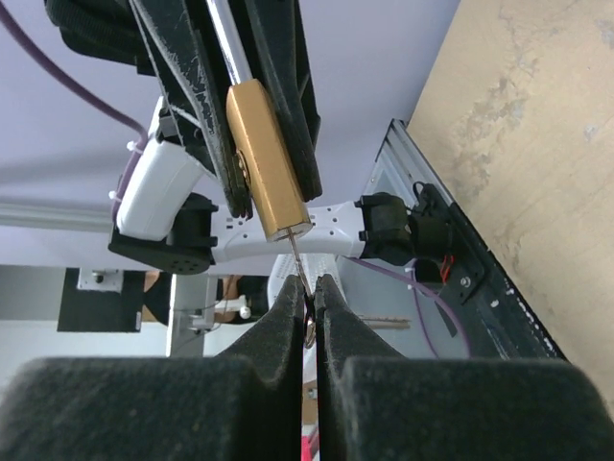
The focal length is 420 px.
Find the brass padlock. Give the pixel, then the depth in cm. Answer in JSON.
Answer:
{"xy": [264, 168], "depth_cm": 12.1}

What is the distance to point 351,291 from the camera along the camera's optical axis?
3.085ft

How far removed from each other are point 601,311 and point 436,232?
9.12 inches

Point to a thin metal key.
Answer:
(300,269)

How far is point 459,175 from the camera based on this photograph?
1.993 feet

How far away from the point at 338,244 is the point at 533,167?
24.7 cm

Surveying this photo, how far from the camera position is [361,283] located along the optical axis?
88.8cm

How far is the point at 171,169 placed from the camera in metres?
0.377

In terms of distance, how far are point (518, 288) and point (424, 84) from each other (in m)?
0.436

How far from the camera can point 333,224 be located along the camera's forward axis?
53.7cm

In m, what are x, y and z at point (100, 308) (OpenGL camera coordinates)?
(-0.616, -0.233, -1.245)

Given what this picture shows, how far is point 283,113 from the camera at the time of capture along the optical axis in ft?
0.463

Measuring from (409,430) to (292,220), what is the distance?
92mm

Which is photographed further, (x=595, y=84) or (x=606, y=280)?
(x=595, y=84)

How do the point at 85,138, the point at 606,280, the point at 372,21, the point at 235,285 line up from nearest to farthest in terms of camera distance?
the point at 606,280
the point at 372,21
the point at 85,138
the point at 235,285

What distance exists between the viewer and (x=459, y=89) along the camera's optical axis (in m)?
0.618

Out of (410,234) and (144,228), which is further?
(410,234)

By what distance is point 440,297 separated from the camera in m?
0.613

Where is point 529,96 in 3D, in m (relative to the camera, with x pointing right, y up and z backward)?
(0.263, 0.159, -0.487)
